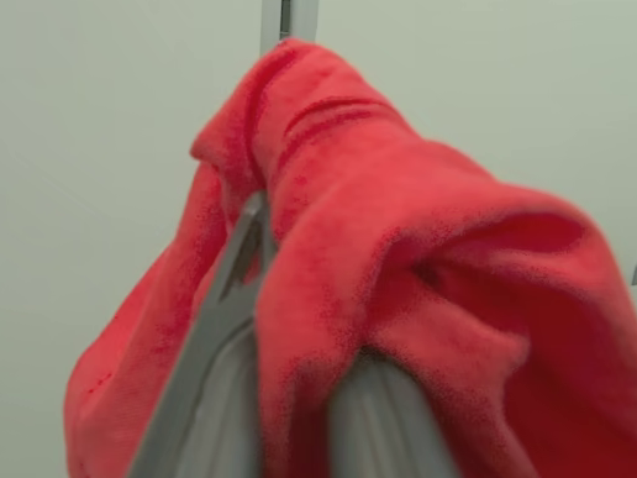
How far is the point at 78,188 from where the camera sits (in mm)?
706

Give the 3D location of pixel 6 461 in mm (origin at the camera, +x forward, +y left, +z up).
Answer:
(755, 389, -279)

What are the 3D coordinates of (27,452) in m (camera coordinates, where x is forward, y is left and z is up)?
(0.767, 0.368, -0.272)

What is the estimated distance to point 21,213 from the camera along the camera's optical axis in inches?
26.72

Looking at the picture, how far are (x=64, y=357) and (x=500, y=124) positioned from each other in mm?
801

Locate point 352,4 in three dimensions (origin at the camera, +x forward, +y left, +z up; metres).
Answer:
(0.840, -0.053, 0.338)

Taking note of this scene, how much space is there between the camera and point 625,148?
4.283 ft

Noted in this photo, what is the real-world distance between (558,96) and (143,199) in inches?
31.79

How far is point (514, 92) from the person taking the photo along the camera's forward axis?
3.510 ft

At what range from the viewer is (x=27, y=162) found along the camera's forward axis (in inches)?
26.18

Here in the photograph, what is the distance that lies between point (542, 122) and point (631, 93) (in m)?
0.283

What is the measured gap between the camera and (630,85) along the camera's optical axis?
4.120 ft

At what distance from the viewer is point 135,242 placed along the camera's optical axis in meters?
0.766

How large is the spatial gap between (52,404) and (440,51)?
2.504ft

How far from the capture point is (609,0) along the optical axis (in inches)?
45.13

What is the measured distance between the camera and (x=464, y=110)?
1019 millimetres

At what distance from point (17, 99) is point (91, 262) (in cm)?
21.8
